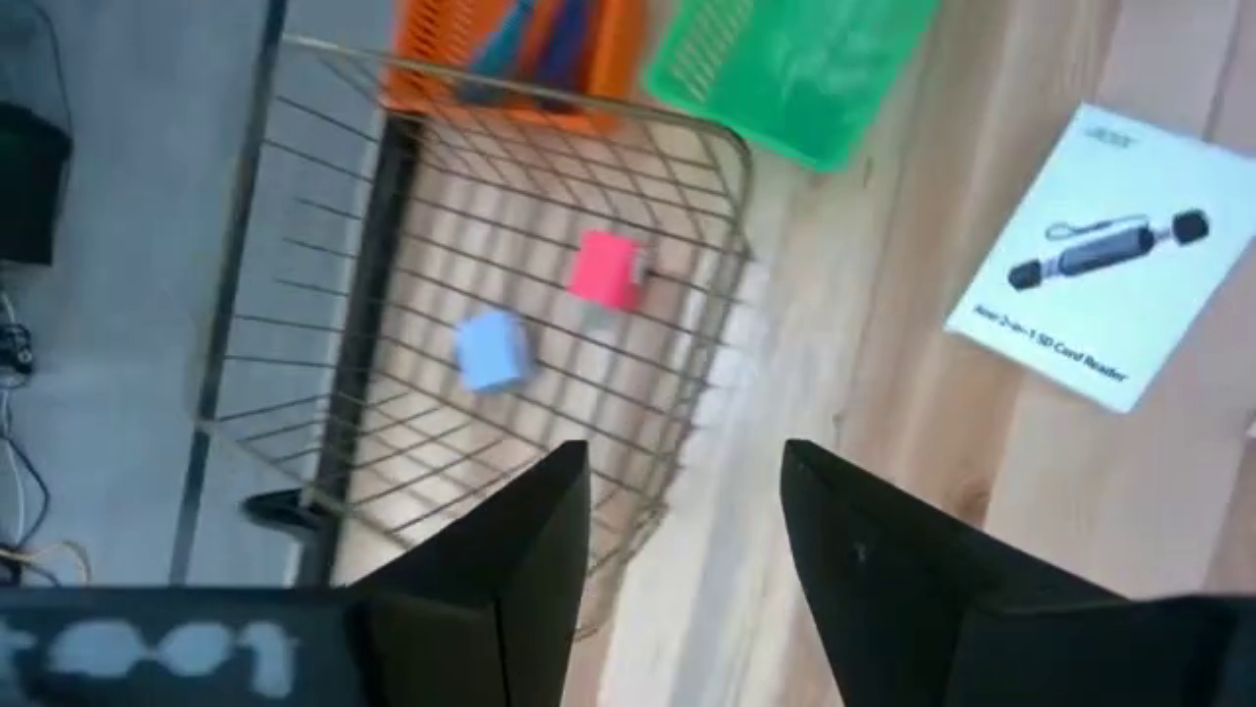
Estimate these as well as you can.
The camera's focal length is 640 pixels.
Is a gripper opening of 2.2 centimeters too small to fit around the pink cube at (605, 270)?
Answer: Yes.
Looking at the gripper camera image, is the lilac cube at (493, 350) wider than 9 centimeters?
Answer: No.
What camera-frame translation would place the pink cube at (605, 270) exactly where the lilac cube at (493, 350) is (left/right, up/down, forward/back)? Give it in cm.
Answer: Left 7.0 centimeters / down 4.5 centimeters / forward 3.3 centimeters.
